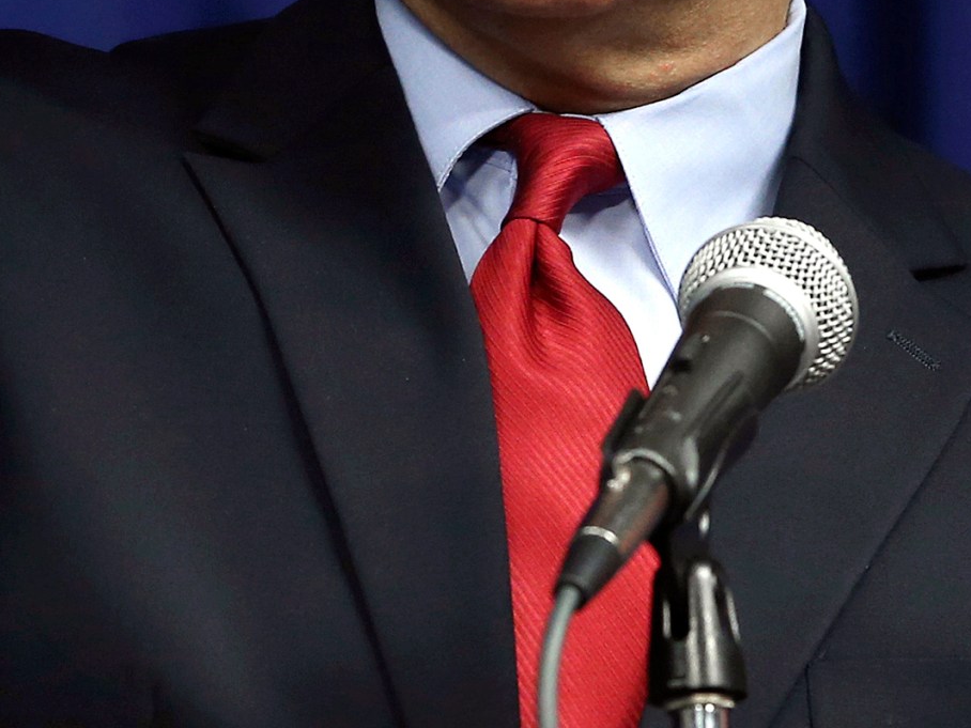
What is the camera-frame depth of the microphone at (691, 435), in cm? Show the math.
Edges: (559, 577), (855, 291)
Physical size across the view ~ 10.7 cm
Size in pixels = sqrt((855 - 559)**2 + (577 - 291)**2) = 412 px
Focal length ~ 20060 px
Distance from the camera = focal length * physical size / size in pixels = 20060 * 10.7 / 412 = 521.0 cm
